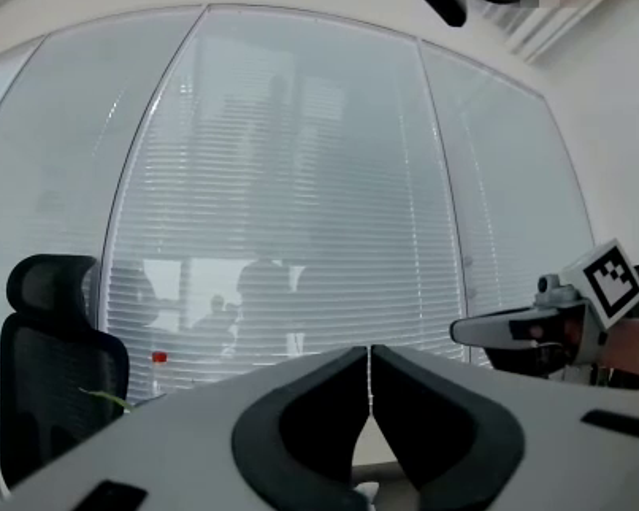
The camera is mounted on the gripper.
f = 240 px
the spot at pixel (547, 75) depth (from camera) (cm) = 109.1
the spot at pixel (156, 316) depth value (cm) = 60.5
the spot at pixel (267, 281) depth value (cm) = 65.6
